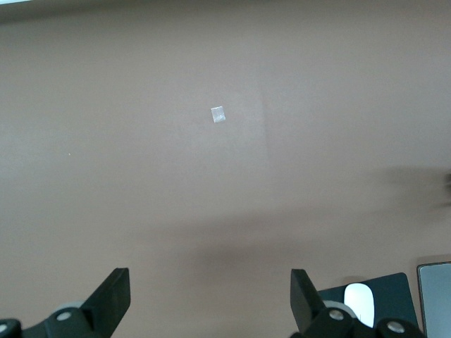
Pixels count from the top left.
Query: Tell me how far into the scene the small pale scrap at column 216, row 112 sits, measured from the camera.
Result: ~559 mm
